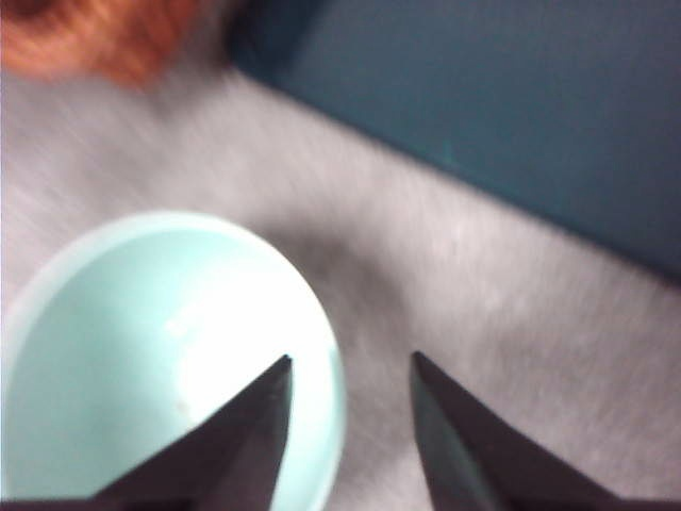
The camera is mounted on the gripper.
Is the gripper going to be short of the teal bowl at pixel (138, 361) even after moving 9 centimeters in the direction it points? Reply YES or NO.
NO.
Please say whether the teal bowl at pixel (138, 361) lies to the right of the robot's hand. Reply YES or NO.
NO.
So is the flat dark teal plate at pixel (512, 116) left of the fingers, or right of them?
Right.
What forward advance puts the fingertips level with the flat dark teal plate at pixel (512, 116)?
106 millimeters.
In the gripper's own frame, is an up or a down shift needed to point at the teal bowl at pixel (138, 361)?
Down.
